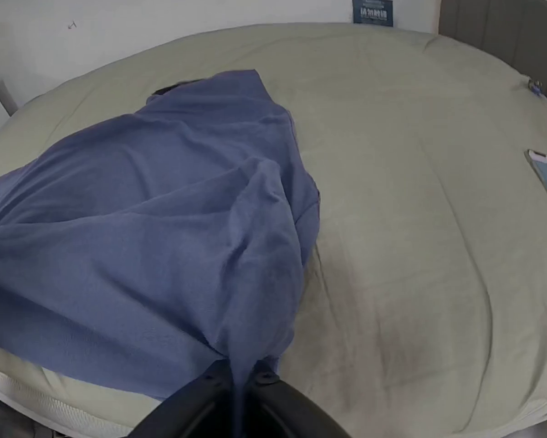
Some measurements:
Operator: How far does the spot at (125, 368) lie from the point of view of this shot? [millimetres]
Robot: 132 millimetres
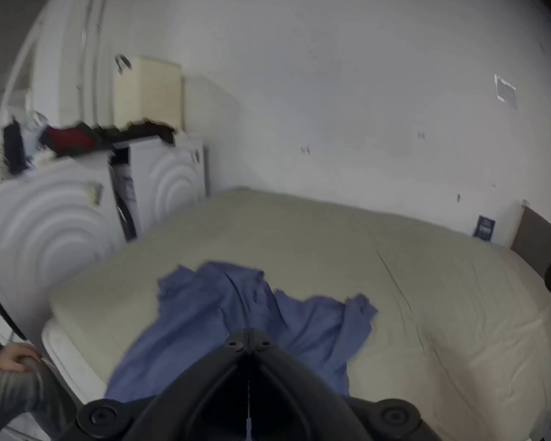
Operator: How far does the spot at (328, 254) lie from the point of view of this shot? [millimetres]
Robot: 574 millimetres
